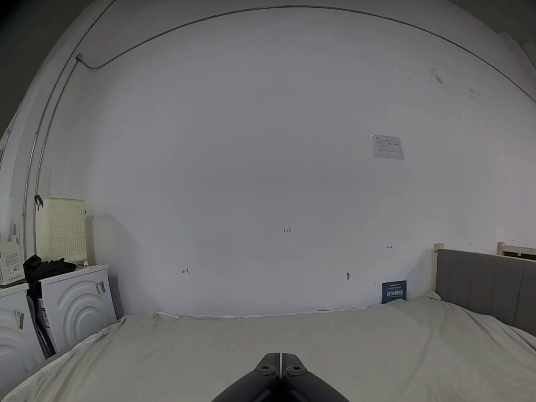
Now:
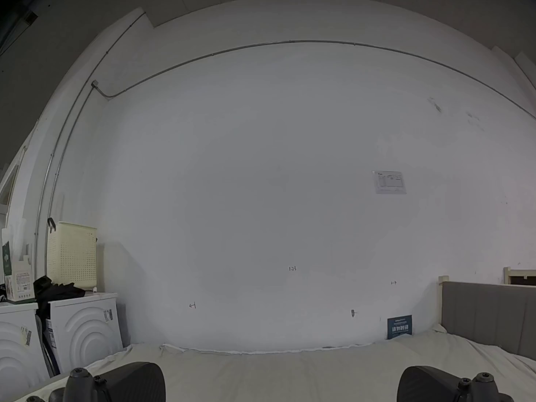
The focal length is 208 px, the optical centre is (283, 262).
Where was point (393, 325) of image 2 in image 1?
[388, 289]
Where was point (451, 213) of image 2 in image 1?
[449, 183]
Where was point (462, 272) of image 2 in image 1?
[457, 242]
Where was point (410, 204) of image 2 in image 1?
[408, 170]
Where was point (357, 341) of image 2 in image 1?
[352, 305]
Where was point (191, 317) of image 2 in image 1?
[185, 283]
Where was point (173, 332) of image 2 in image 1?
[166, 300]
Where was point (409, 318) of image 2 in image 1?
[404, 283]
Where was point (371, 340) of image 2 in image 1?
[366, 303]
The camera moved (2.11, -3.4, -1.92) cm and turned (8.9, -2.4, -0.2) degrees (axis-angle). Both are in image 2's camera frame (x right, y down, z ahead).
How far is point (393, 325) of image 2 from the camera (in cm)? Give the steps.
Match in image 1: (388, 289)
Lens distortion: too large to triangulate
Depth: about 113.0 cm
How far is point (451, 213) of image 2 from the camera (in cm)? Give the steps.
Match in image 1: (449, 183)
Lens distortion: too large to triangulate
Depth: about 112.3 cm
